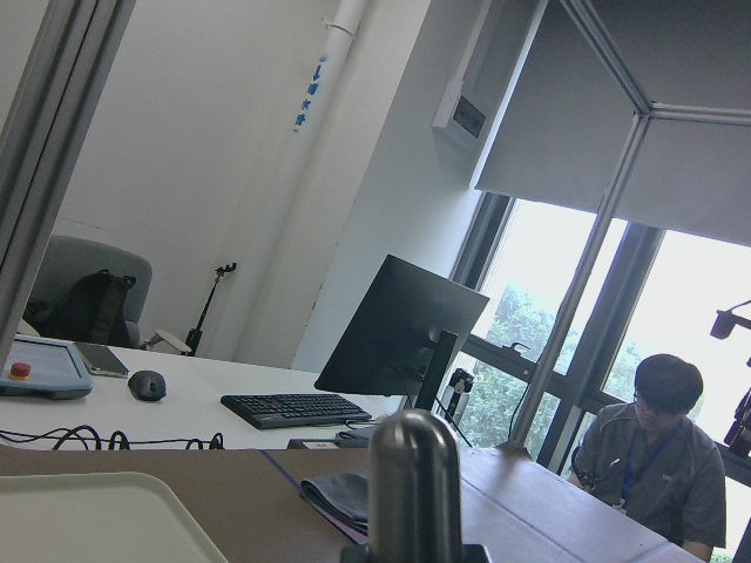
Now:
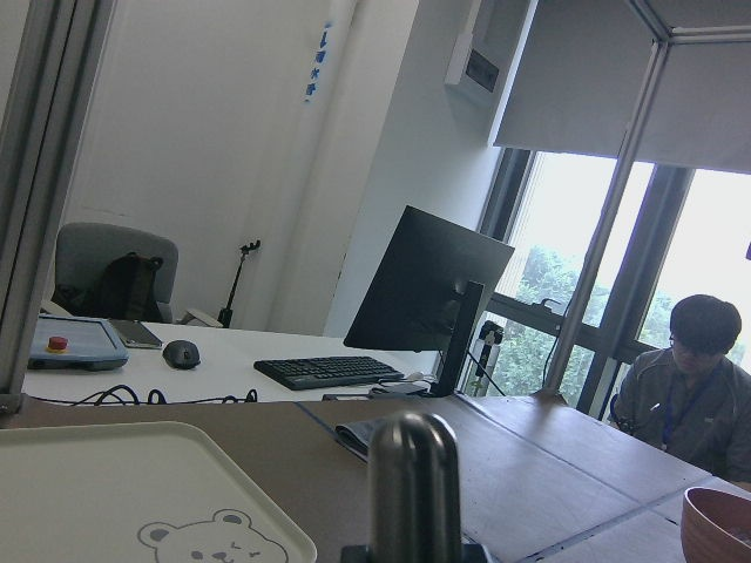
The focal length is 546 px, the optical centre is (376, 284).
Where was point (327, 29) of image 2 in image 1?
[322, 64]
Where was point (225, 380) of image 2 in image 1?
[191, 416]
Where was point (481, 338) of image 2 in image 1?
[451, 385]
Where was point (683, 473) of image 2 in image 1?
[640, 538]
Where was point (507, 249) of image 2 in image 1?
[482, 298]
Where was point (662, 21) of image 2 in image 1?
[644, 96]
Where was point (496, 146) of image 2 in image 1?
[478, 189]
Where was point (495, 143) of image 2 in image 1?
[477, 187]
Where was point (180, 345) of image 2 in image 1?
[146, 375]
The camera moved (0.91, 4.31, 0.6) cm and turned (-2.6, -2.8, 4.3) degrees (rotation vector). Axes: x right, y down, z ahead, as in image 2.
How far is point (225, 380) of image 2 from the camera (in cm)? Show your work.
Same point in image 1: (191, 416)
Lens distortion: small
With the camera's turn undone = (191, 416) rotated by (2.6, 2.8, -4.3) degrees = (231, 400)
Parallax in y = 400 - 380 = 20 px
Pixels from centre = 400 - 284 = 116 px
Depth = (focal length × move down - pixels from centre × move ahead) / parallax = (546 × 4.31 - 116 × 0.6) / 20 = (2353.26 - 69.6) / 20 = 2283.66 / 20 = 114.2 cm
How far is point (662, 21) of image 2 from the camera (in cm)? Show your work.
Same point in image 1: (644, 96)
Lens distortion: small
With the camera's turn undone = (644, 96) rotated by (2.6, 2.8, -4.3) degrees = (667, 41)
Parallax in y = 41 - 21 = 20 px
Pixels from centre = 41 - 284 = -243 px
Depth = (focal length × move down - pixels from centre × move ahead) / parallax = (546 × 4.31 - (-243) × 0.6) / 20 = (2353.26 - (-145.8)) / 20 = 2499.06 / 20 = 125.0 cm
